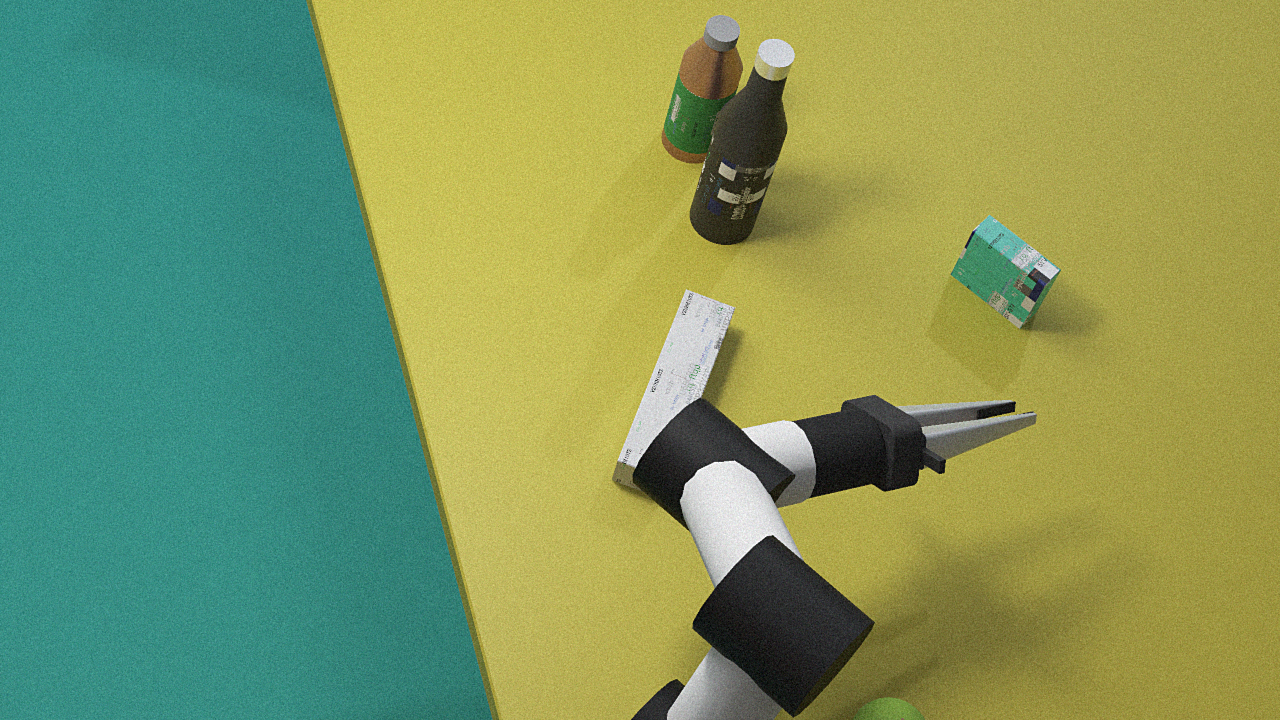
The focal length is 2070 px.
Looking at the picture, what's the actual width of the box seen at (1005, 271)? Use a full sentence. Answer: The width of the box seen at (1005, 271) is 0.3 ft.
